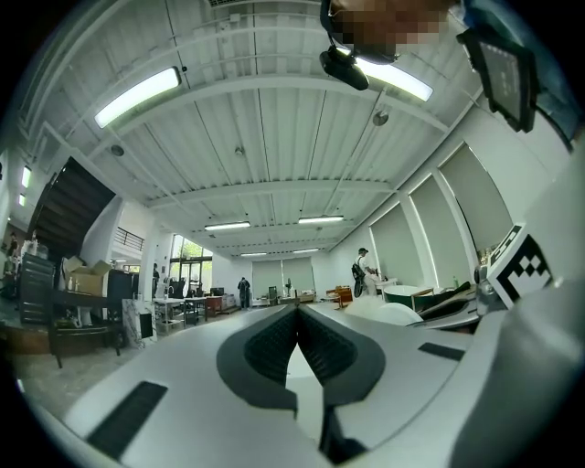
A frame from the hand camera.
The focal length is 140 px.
1. depth of the spot at 357,186
Approximately 8.4 feet.
2. The spot at 414,273 — depth?
Approximately 8.3 feet.
3. Report the depth value at the spot at 282,202.
Approximately 10.2 feet.
4. Which sits closer to the camera, the spot at 226,234 or the spot at 419,283, in this frame?
The spot at 419,283.
